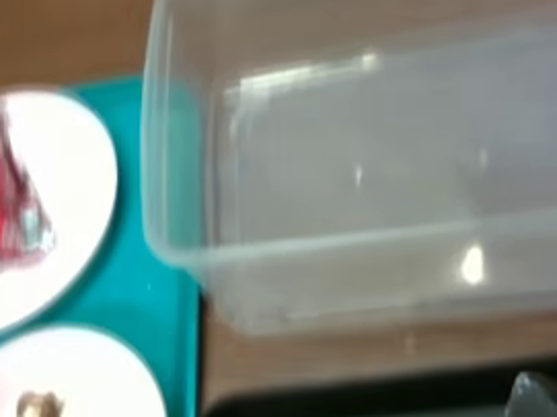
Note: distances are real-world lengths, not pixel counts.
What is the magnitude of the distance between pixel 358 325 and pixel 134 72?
0.851 ft

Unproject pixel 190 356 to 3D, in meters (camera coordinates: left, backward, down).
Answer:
(0.049, -0.362, 0.079)

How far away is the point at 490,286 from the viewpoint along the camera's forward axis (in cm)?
34.5

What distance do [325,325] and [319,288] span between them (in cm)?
4.5

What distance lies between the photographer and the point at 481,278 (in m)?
0.335

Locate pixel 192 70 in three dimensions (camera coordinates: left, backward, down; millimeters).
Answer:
(54, -410, -86)

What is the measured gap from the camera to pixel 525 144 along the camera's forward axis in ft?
1.325

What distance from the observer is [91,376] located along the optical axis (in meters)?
0.340

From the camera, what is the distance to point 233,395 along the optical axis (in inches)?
13.65

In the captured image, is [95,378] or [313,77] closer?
[95,378]

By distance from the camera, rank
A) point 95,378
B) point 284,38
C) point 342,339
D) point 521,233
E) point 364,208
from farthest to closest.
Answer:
point 284,38, point 364,208, point 342,339, point 95,378, point 521,233

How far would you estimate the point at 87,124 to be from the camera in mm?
454

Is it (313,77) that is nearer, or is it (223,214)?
(223,214)

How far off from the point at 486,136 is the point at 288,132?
0.117 meters

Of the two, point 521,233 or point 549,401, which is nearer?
point 549,401

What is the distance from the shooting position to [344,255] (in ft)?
0.961

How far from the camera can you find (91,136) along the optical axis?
0.450 meters

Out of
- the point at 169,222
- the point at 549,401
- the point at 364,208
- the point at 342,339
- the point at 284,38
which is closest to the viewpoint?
the point at 549,401

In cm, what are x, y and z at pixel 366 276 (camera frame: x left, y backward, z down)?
(-3.9, -31.9, 3.1)

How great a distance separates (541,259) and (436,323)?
0.067 metres

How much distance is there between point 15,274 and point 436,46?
0.312 metres

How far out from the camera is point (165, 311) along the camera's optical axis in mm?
391

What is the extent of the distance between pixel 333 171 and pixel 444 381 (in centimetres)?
14.1
